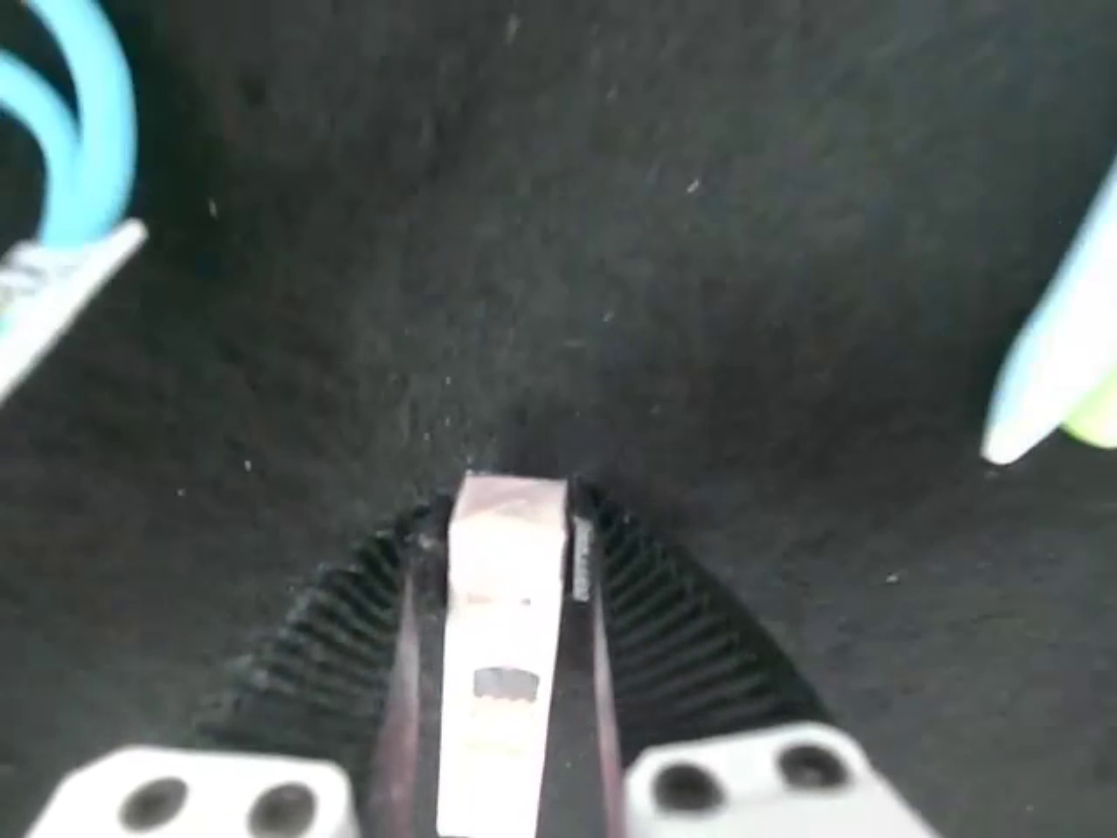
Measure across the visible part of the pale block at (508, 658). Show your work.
Physical span ≈ 1.8 cm
Edges: (444, 655), (555, 661)
Span in pixels = √((555 − 444)² + (661 − 655)²) = 111 px
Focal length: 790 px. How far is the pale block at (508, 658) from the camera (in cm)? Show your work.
Distance = focal length × physical span ÷ span in pixels = 790 × 1.8 ÷ 111 = 12.8 cm
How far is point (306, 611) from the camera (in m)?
0.100
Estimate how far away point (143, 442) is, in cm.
14.1
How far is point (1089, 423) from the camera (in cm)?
12.0
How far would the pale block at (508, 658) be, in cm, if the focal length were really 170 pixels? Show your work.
Distance = focal length × physical span ÷ span in pixels = 170 × 1.8 ÷ 111 = 2.8 cm
